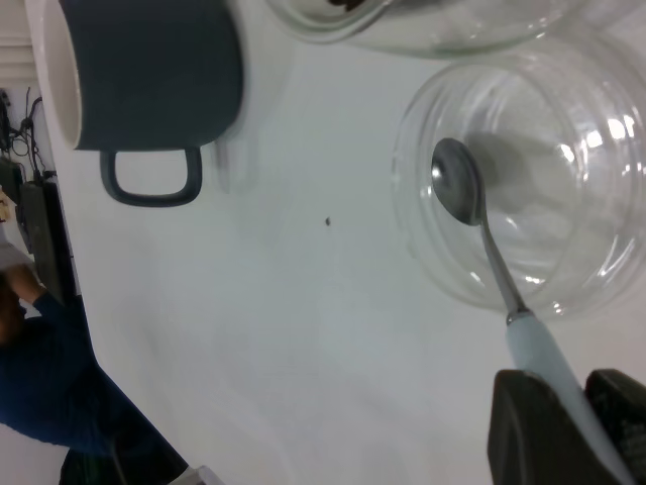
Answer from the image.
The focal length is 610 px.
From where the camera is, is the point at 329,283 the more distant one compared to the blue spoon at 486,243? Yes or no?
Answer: Yes.
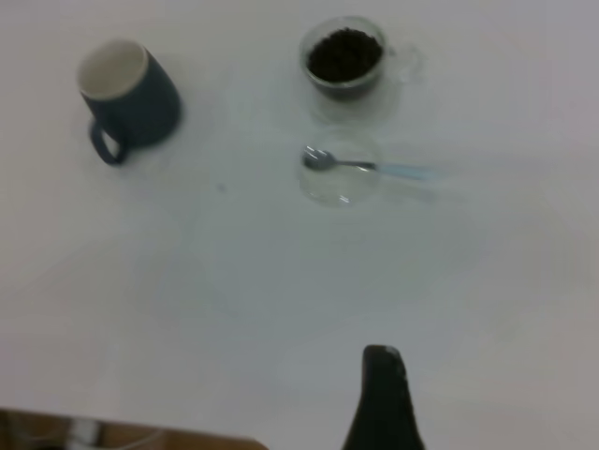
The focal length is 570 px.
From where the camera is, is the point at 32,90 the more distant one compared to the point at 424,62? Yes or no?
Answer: Yes.
